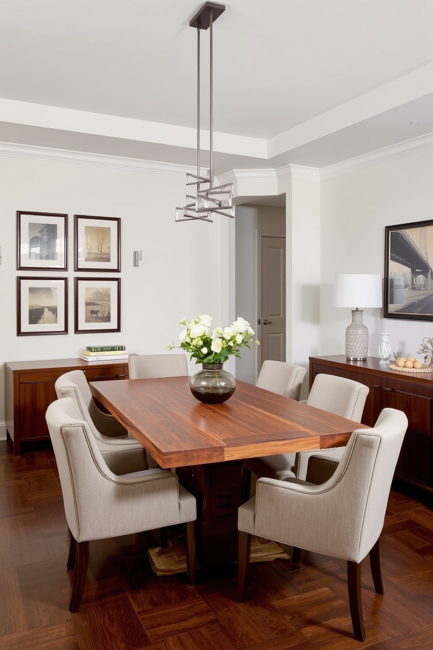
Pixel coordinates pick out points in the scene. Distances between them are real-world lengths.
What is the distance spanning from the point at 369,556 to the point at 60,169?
4.03 metres

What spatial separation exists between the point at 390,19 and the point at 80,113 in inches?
96.1

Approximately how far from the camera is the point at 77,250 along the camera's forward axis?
15.8 feet

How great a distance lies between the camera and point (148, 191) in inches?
202

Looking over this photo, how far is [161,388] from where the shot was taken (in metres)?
3.26

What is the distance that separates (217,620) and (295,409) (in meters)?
1.02

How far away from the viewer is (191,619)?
83.6 inches

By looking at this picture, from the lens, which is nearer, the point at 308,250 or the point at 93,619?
the point at 93,619

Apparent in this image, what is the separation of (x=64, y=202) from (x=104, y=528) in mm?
3437

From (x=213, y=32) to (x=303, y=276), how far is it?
2.70m

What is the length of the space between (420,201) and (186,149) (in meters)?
2.02

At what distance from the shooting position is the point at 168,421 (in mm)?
2398

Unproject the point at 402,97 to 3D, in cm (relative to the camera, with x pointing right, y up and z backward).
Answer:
(123, 150, -342)

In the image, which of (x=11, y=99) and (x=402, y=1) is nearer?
(x=402, y=1)

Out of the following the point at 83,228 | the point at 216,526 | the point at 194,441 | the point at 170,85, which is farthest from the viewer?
the point at 83,228

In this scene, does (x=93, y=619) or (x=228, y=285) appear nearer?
(x=93, y=619)

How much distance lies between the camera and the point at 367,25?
9.27ft

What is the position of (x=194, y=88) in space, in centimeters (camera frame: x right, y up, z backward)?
(-16, 168, -368)

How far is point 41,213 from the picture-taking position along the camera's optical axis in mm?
4652

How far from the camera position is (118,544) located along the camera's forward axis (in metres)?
2.78

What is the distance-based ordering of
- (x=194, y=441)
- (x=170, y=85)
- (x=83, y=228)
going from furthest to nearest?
(x=83, y=228)
(x=170, y=85)
(x=194, y=441)

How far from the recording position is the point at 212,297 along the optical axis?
5559 mm

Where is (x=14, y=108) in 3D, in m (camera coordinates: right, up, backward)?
(-1.53, 1.65, -3.93)
